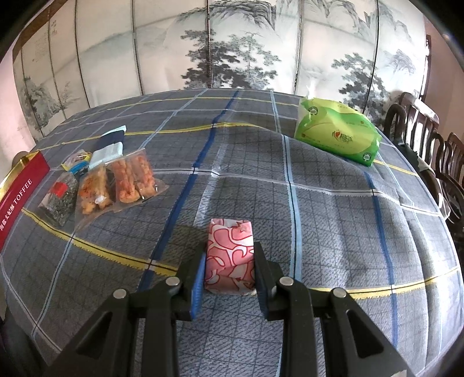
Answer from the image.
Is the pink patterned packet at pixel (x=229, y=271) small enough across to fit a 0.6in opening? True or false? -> false
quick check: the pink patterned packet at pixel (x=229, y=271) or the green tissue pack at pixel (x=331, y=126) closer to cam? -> the pink patterned packet
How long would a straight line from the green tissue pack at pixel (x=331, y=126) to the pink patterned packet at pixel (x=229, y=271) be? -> about 0.226m
